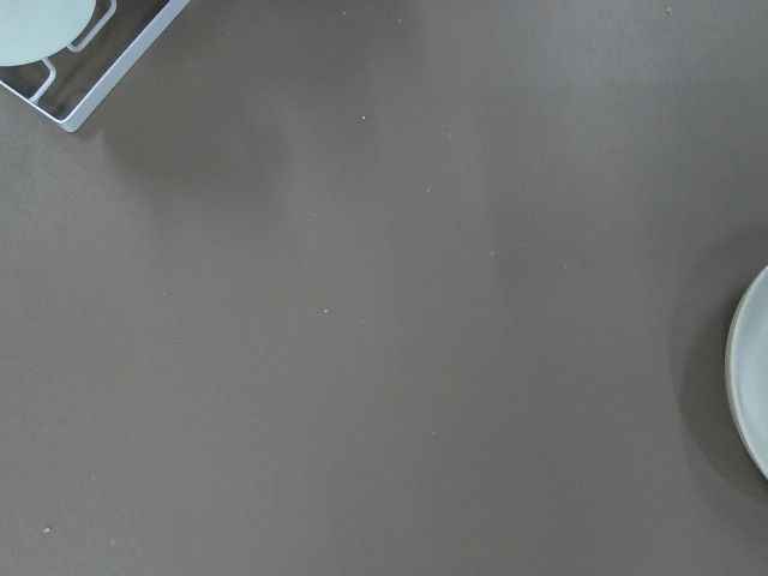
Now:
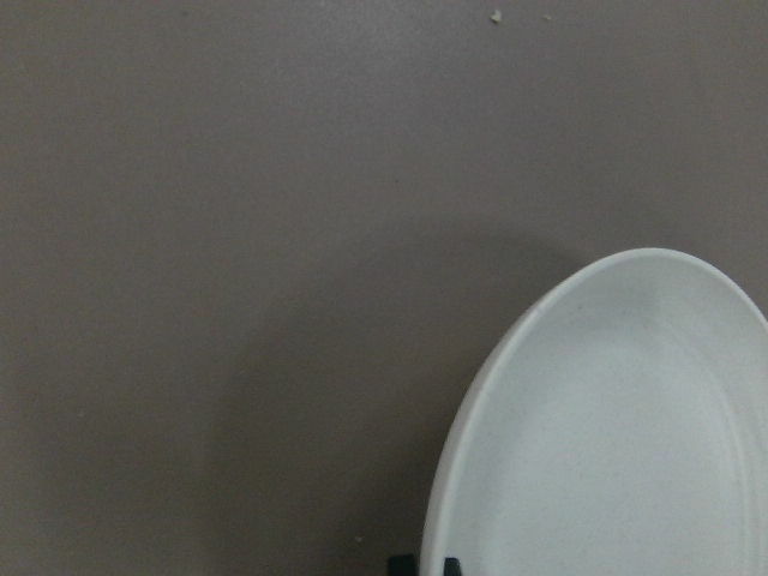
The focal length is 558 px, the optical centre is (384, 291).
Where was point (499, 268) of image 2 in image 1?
out of view
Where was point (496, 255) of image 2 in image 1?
out of view
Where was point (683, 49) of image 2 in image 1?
out of view
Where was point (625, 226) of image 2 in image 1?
out of view
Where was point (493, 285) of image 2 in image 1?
out of view
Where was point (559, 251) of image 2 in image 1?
out of view
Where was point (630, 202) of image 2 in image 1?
out of view
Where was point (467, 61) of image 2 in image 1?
out of view
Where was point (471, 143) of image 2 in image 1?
out of view
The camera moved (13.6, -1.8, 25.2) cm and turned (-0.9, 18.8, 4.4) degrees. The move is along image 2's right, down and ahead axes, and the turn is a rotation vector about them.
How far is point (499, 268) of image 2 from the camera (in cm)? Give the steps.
In image 1: out of view, so can't triangulate
Depth by eye ≈ 22.0 cm
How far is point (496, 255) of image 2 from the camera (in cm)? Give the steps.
In image 1: out of view, so can't triangulate
Depth by eye ≈ 22.0 cm
